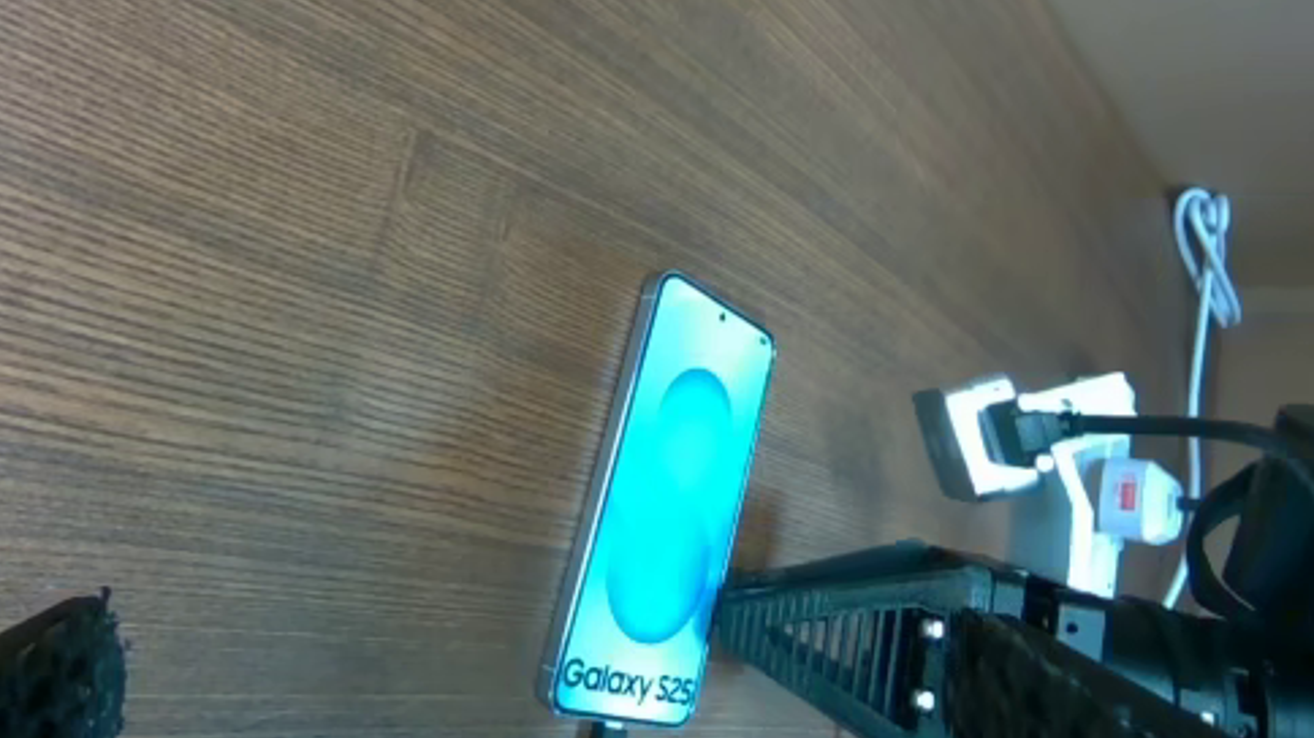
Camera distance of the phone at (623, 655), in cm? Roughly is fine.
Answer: Looks like 28 cm.
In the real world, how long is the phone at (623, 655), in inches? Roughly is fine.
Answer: I make the phone at (623, 655) about 6 in.
